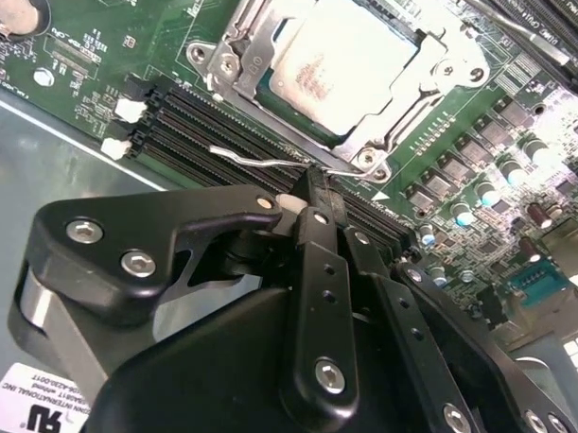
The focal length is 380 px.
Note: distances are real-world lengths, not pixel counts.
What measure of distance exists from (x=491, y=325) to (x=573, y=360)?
37 mm

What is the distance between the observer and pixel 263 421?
5.8 cm

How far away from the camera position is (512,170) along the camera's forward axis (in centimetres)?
15.8

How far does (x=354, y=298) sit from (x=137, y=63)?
5.00 inches

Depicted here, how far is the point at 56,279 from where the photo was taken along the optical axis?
66mm

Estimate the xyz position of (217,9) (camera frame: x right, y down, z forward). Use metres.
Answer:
(-0.027, -0.077, 0.138)

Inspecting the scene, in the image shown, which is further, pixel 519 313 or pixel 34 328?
pixel 519 313

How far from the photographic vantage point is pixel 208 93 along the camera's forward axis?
15.7 centimetres

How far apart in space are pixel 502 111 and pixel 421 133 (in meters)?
0.03

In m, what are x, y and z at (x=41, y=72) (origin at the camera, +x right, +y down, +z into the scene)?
(-0.105, -0.061, 0.157)

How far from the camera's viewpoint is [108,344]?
64 millimetres

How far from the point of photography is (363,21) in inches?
5.09

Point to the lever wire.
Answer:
[274, 163]

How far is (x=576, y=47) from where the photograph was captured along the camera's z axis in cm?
13.3

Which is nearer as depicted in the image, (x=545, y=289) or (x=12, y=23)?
(x=12, y=23)

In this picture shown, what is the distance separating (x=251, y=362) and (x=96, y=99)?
0.15 metres

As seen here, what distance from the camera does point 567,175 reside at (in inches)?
6.57
